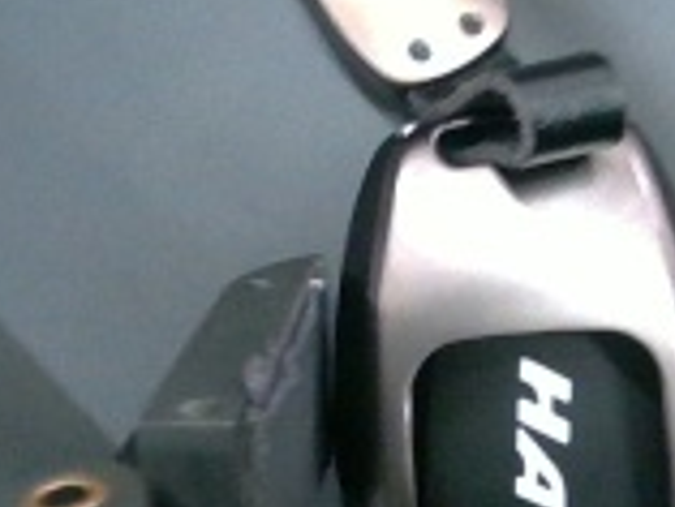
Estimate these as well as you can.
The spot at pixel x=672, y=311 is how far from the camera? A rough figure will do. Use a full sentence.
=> Relative to the camera, the spot at pixel x=672, y=311 sits at a depth of 3 inches.
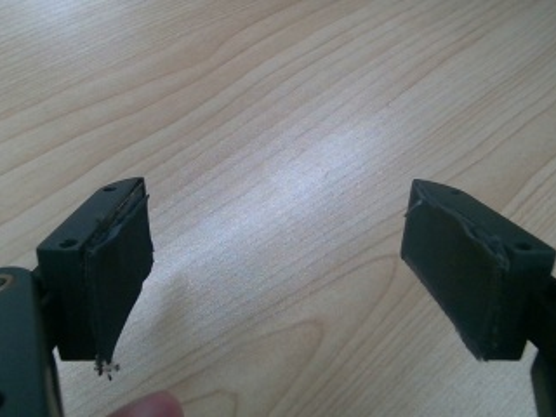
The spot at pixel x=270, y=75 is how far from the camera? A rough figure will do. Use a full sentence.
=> Relative to the camera, the spot at pixel x=270, y=75 sits at a depth of 7 inches.
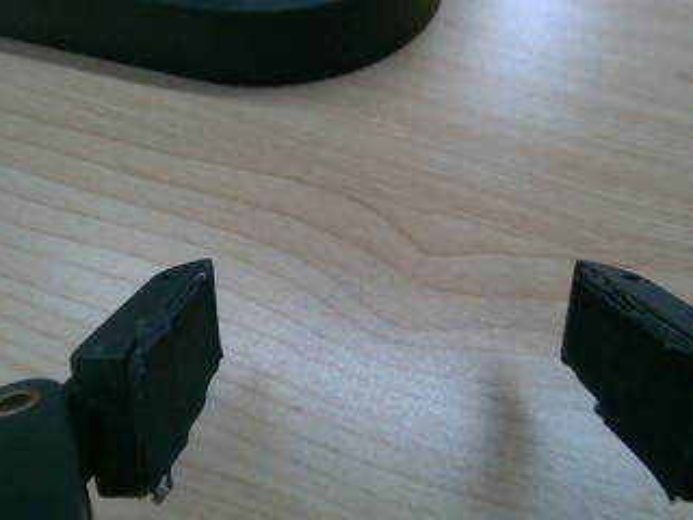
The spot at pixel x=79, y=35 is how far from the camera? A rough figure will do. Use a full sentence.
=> Relative to the camera, the spot at pixel x=79, y=35 sits at a depth of 7 inches.
